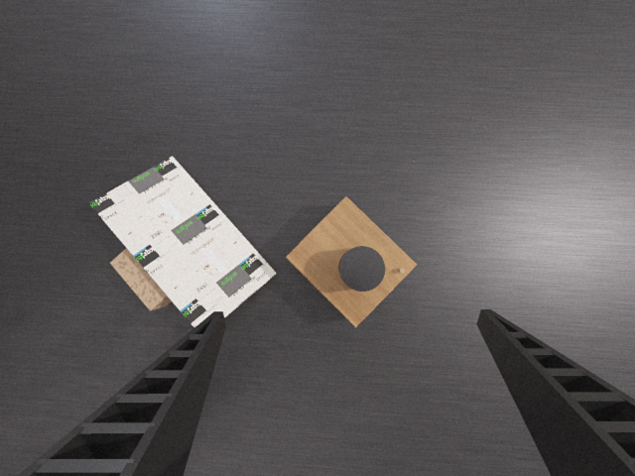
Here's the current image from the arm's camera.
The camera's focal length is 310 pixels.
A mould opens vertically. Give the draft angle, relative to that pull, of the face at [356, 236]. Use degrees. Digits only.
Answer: 90
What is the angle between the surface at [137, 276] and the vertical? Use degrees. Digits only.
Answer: 90
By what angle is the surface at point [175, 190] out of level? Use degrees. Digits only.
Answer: 21
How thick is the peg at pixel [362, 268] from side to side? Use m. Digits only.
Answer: 0.04
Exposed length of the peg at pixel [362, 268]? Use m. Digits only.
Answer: 0.03
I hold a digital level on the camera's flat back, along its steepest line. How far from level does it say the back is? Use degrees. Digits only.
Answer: 4
